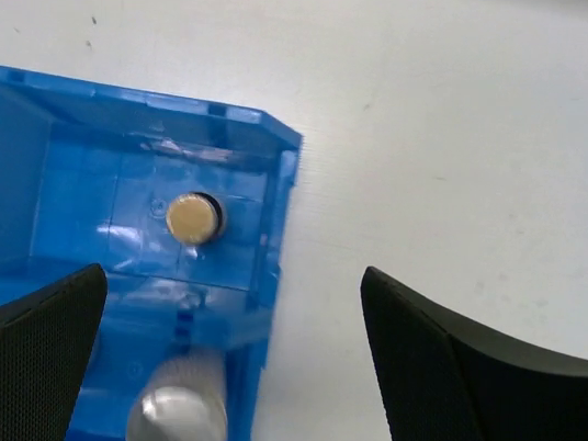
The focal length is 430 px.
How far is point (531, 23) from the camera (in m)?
0.412
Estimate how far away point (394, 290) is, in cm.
11.7
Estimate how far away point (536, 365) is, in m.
0.065
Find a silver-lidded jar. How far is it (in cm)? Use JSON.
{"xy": [178, 420], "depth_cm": 24.9}
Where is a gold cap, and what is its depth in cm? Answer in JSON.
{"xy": [192, 219], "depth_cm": 24.5}
